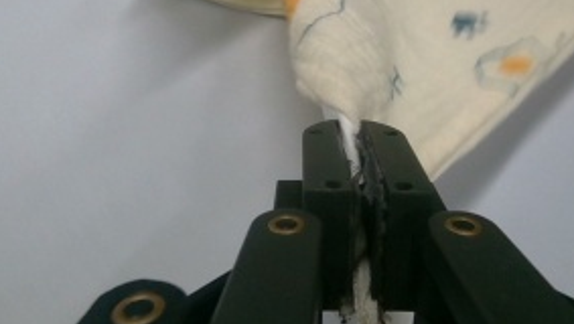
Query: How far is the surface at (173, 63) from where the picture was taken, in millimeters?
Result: 187 mm
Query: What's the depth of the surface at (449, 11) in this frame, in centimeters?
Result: 19.5 cm
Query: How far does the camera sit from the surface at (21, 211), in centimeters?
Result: 15.6 cm
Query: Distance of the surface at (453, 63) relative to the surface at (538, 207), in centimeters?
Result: 6.8 cm
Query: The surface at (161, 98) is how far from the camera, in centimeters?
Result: 17.9 cm
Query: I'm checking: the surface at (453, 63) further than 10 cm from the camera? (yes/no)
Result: Yes
